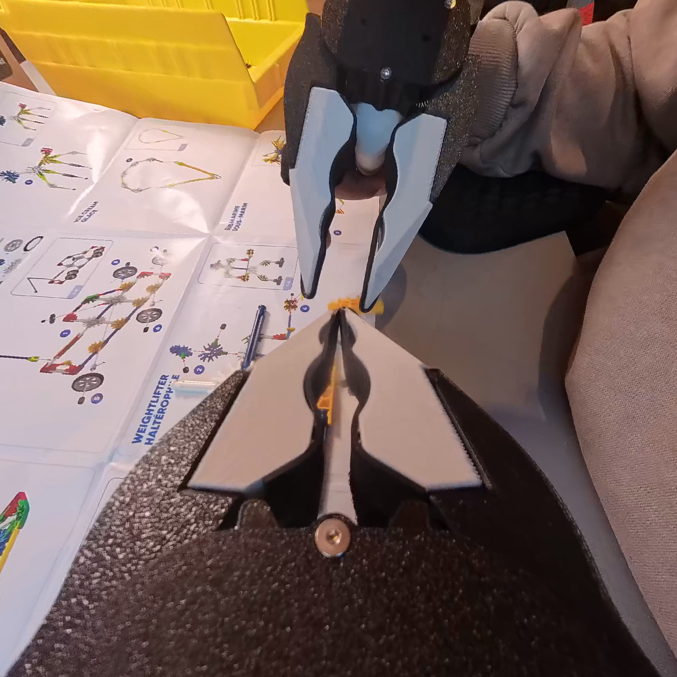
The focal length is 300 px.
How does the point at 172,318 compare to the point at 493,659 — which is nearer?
the point at 493,659

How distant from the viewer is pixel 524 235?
253 millimetres

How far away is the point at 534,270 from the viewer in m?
0.241

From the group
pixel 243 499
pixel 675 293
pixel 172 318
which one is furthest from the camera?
pixel 172 318

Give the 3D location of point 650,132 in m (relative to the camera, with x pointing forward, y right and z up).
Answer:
(0.231, 0.237, 0.155)

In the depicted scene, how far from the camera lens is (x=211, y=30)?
11.49 inches

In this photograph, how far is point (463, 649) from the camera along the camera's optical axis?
1.55 inches

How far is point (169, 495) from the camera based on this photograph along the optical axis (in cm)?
6.2

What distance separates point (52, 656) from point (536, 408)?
21.1 cm

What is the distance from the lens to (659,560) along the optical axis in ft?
0.403

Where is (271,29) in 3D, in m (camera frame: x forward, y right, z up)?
(0.433, -0.091, 0.426)

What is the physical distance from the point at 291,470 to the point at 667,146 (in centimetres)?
34.9

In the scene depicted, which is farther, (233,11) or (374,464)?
(233,11)

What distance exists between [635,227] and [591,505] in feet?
0.506

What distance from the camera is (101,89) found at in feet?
1.223

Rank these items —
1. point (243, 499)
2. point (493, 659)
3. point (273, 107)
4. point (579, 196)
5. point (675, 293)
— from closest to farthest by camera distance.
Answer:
point (493, 659)
point (243, 499)
point (675, 293)
point (579, 196)
point (273, 107)

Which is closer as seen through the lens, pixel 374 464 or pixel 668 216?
pixel 374 464

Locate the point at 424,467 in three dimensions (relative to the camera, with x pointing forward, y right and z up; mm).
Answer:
(67, 19, -29)

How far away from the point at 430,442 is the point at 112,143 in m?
0.451

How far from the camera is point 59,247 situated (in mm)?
266

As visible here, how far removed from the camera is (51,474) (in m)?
0.167

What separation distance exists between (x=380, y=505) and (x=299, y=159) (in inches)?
6.16

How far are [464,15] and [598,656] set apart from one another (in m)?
0.225
